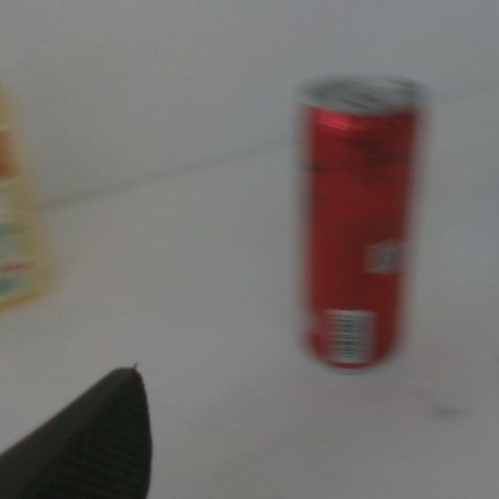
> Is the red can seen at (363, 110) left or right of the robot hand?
It's right for the red can seen at (363, 110).
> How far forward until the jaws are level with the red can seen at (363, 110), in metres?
About 0.169 m, forward only.
